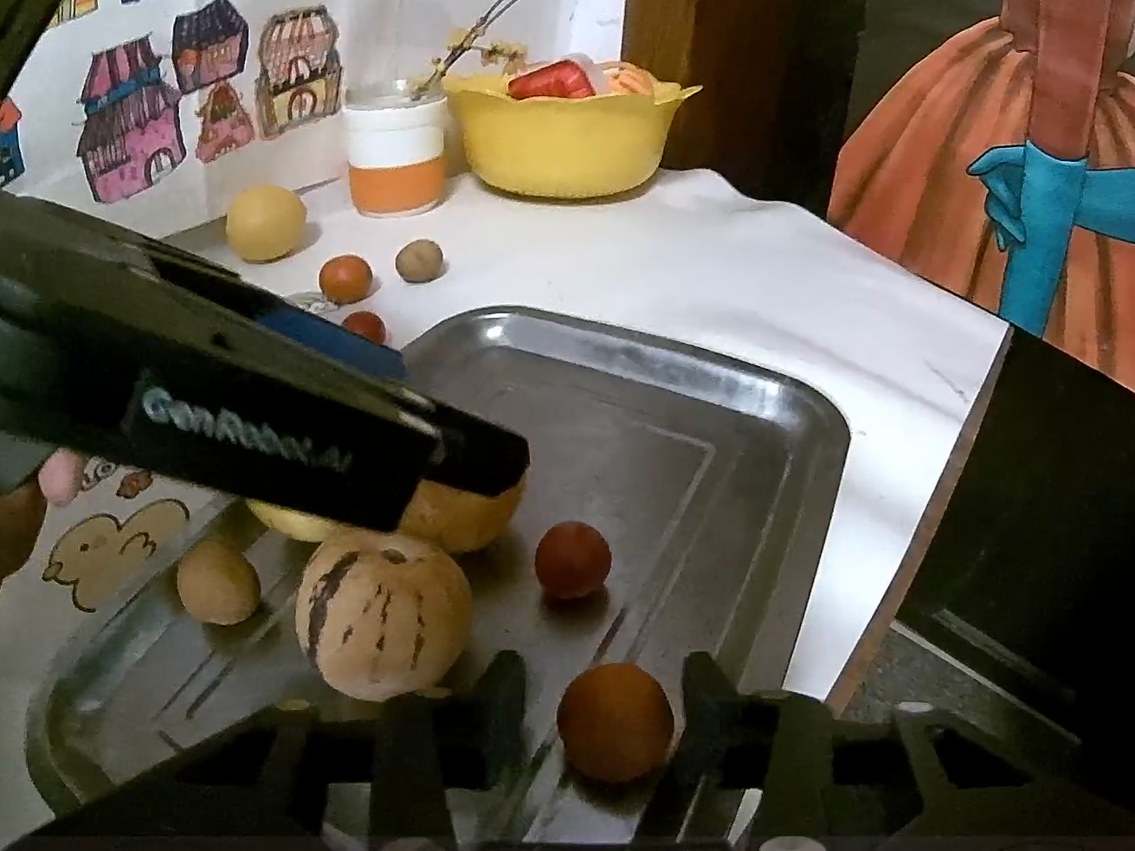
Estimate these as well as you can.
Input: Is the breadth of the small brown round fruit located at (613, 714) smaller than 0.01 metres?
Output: No.
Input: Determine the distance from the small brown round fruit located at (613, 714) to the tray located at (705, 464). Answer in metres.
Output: 0.141 metres.
